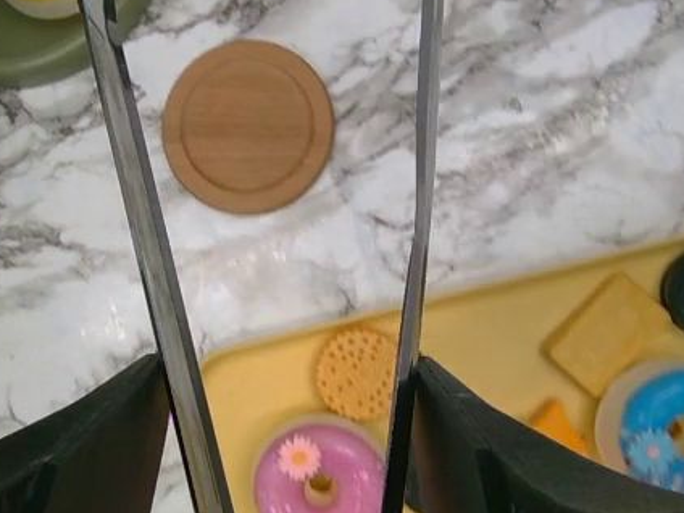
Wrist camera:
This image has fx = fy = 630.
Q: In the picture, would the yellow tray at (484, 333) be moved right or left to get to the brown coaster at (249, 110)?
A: Left
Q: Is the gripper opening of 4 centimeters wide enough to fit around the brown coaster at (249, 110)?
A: No
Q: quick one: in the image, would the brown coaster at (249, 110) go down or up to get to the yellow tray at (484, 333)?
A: Down
